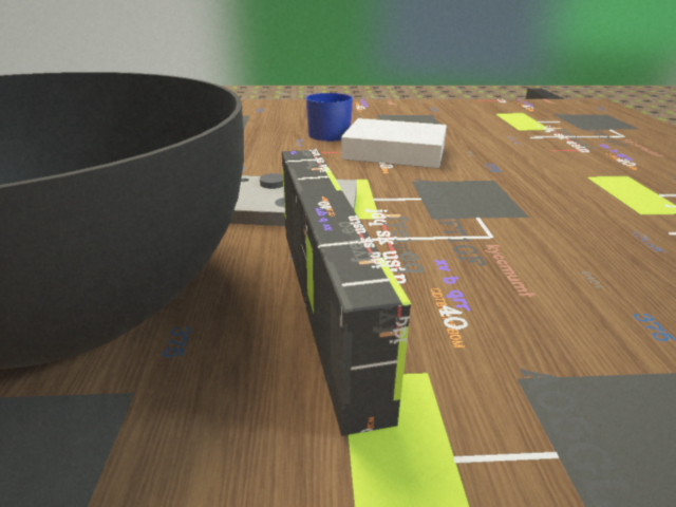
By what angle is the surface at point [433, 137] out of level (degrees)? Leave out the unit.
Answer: 0
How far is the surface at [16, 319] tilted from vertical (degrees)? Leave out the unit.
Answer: 22
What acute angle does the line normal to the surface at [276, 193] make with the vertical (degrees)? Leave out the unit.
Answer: 3
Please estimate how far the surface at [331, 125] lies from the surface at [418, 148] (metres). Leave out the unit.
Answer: 0.138
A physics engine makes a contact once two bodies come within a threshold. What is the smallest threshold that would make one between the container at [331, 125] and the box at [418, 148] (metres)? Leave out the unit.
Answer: 0.012
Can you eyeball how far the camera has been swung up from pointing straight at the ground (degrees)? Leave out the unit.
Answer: 60
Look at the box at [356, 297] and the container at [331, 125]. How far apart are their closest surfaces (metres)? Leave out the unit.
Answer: 0.264
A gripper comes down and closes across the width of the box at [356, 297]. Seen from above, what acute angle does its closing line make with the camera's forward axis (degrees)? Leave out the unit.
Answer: 77
